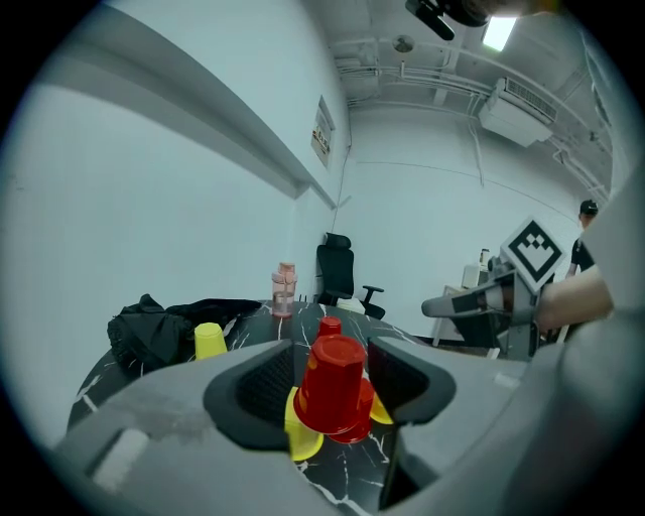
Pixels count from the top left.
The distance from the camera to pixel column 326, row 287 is 1.45 m.
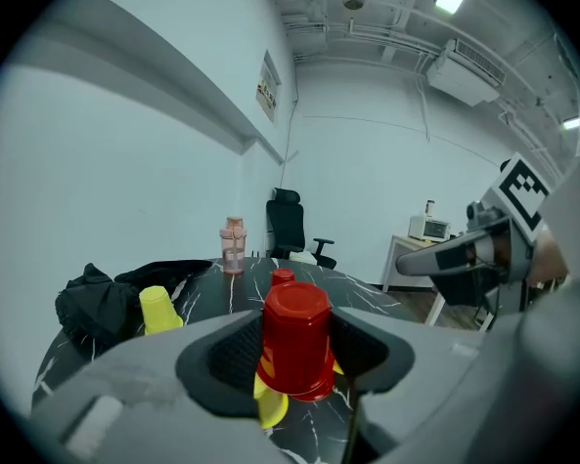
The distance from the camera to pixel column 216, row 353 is 0.05 m.
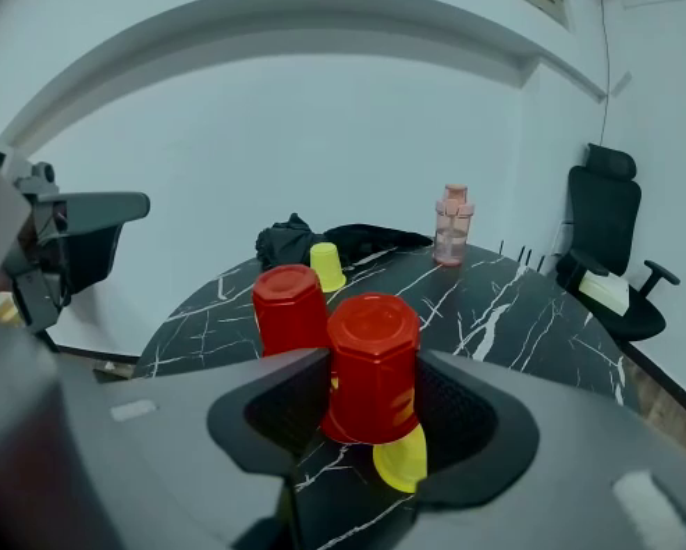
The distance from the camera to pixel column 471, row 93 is 0.54 m.
